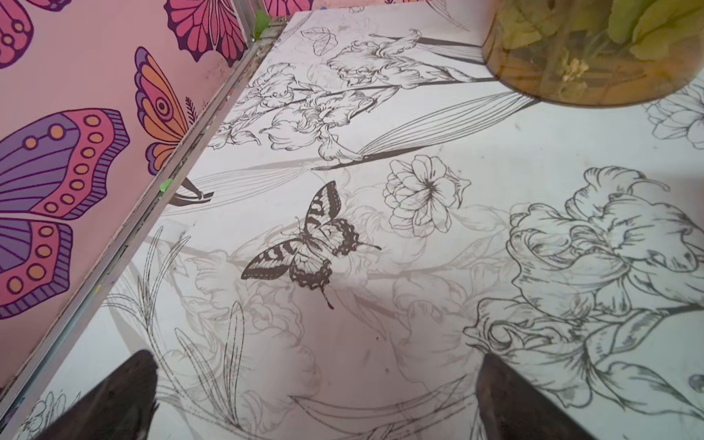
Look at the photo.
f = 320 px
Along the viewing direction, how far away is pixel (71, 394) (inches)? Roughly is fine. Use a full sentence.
The camera is separated from pixel (71, 394) by 7 in.

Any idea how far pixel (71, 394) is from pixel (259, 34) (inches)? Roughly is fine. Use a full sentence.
Pixel (71, 394) and pixel (259, 34) are 17 in apart.

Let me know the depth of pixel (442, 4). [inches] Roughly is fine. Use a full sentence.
The distance from the camera to pixel (442, 4) is 14 in.

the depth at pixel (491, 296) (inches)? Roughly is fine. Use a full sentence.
The camera depth at pixel (491, 296) is 7 in.

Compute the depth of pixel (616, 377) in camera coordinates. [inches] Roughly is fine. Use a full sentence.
Measured from the camera, pixel (616, 377) is 6 in away.

